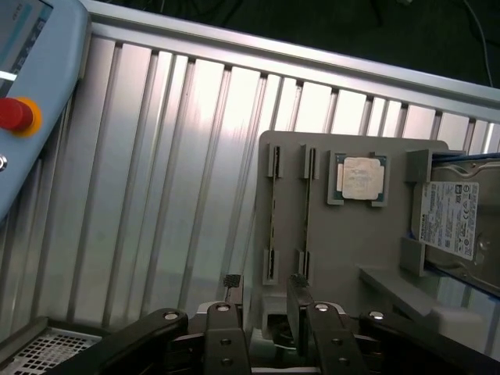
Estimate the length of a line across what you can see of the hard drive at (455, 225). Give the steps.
Physical size ≈ 10.5 cm
Edges: (455, 157), (455, 277)
Apparent size = 277 − 157 = 120 px
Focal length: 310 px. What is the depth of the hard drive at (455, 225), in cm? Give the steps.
Distance = focal length × physical size / apparent size = 310 × 10.5 / 120 = 27.1 cm
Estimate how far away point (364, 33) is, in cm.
116.1
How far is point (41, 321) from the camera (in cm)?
32.1
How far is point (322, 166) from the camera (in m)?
0.33
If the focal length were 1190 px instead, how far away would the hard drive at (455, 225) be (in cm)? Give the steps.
Distance = focal length × physical size / apparent size = 1190 × 10.5 / 120 = 104.1 cm
